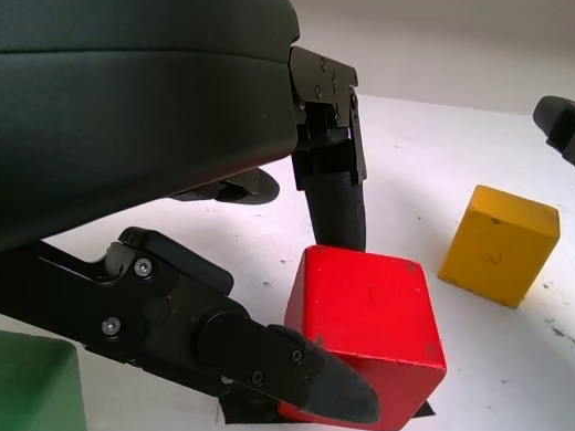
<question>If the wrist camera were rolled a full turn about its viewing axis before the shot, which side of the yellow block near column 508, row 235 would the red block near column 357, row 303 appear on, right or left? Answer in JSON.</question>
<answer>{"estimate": "left"}</answer>
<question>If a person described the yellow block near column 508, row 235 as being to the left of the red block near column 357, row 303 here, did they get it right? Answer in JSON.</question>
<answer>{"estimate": "no"}</answer>
